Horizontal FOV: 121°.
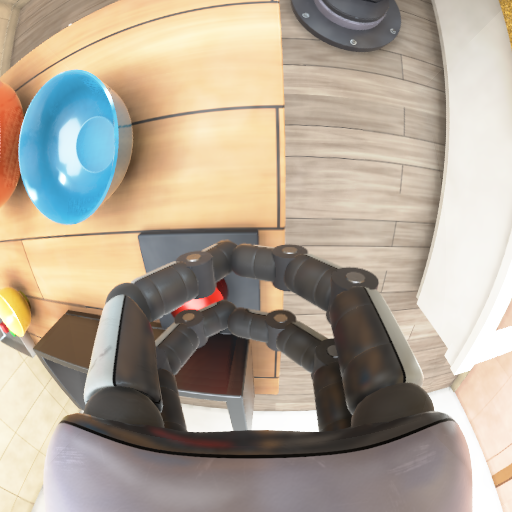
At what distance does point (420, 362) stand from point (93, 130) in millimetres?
2041

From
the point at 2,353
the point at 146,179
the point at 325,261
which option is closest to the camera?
the point at 325,261

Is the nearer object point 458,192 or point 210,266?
point 210,266

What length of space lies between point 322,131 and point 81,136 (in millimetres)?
903

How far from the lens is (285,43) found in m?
0.696

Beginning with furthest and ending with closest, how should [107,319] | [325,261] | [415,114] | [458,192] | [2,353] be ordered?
[2,353] → [415,114] → [458,192] → [325,261] → [107,319]

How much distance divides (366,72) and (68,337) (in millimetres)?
1183

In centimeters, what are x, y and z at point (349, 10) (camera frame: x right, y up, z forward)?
(33.8, 88.8, 50.3)

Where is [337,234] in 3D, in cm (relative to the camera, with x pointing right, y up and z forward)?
(36.1, 9.5, 103.1)

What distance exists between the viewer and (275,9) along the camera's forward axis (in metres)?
0.109

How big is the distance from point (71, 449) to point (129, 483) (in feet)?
0.038

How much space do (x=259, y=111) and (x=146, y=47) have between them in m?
0.108

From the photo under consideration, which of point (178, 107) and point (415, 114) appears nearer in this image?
point (178, 107)

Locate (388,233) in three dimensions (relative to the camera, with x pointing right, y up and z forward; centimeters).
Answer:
(61.6, 10.5, 100.9)

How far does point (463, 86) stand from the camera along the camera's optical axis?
504 mm

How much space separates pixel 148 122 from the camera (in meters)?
0.151

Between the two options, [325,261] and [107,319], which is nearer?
[107,319]

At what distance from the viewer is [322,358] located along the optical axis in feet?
0.304

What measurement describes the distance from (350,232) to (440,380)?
5.840 ft

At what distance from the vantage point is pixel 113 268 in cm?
20.8

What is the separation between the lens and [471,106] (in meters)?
0.503

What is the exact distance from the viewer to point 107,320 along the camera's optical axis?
2.38 inches

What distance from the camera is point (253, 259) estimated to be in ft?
0.353
